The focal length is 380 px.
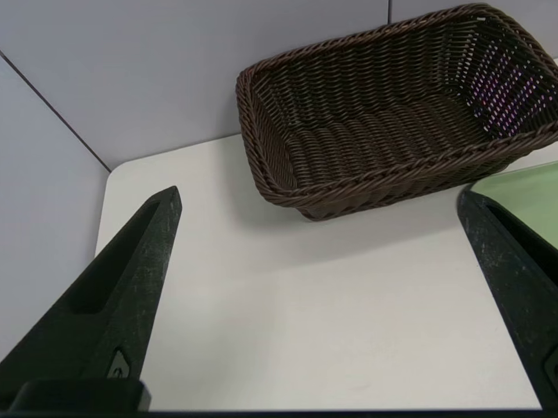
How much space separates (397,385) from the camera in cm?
31.4

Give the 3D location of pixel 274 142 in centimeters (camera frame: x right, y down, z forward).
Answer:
(-0.4, -7.7, 43.7)

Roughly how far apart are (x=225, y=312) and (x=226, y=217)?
115 mm

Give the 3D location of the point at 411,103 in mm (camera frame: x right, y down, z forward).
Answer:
(169, -134, 471)

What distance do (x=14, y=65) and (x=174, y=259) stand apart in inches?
10.57

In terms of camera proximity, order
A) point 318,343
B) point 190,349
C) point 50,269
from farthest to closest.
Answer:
point 50,269 > point 190,349 > point 318,343

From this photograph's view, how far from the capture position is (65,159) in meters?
0.457

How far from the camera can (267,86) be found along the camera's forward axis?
434 millimetres

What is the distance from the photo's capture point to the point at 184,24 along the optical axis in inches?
15.35

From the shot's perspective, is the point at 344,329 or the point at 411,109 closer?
the point at 344,329

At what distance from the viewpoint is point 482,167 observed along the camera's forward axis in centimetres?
36.2

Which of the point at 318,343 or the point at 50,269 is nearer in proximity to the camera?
the point at 318,343

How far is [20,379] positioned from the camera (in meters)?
0.062

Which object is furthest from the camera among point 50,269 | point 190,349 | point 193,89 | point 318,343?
point 193,89

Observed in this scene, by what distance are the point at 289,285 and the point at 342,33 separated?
285 millimetres

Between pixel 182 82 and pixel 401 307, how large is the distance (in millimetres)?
348

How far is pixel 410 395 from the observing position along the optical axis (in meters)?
0.307

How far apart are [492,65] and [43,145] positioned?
50.7cm

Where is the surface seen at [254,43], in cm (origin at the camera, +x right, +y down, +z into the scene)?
(-2.7, -18.4, 41.7)

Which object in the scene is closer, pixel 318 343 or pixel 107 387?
pixel 107 387

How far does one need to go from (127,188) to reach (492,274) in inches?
19.22

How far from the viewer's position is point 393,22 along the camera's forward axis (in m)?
0.414

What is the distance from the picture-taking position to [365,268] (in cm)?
37.7
